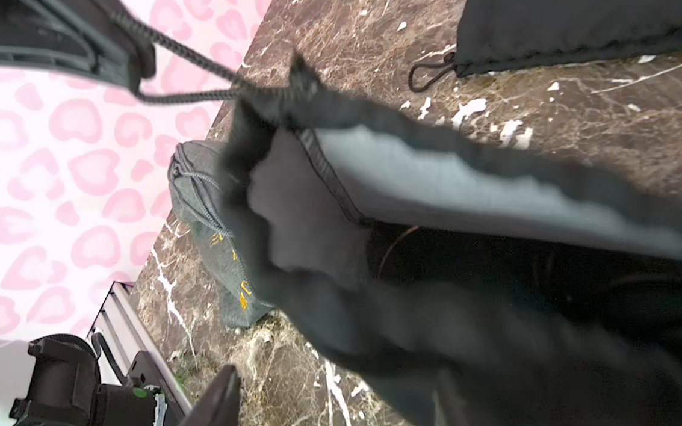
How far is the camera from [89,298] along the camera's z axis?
0.69m

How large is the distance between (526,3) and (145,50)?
11.73 inches

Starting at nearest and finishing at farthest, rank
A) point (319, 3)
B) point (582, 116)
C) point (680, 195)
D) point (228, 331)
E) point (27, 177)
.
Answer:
point (680, 195), point (582, 116), point (228, 331), point (319, 3), point (27, 177)

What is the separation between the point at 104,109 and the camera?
637 millimetres

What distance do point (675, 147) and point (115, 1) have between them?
10.55 inches

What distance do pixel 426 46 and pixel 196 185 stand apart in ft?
0.81

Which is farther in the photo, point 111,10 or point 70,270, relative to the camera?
point 70,270

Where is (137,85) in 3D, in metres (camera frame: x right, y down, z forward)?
(-0.063, -0.037, 0.121)

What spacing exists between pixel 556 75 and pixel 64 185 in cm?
68.5

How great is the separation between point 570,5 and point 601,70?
0.190ft

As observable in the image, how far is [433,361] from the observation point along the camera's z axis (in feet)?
0.36

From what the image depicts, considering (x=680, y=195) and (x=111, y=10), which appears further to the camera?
(x=680, y=195)

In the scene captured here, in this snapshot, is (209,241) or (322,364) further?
(209,241)

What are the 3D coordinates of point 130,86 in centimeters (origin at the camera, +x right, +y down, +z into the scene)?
(-6.5, -3.7, 12.0)

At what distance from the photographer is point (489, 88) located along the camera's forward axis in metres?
0.31

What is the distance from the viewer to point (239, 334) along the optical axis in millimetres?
419

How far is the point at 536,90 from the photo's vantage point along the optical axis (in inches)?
11.10

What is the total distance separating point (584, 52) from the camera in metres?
0.26

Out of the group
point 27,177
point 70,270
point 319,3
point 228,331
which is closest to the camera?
point 228,331

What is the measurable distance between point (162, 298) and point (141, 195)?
0.22 meters

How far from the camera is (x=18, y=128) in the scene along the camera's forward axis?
575mm

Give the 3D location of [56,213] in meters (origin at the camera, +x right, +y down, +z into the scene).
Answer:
(-0.444, -0.002, 0.630)

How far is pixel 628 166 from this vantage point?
22.9cm
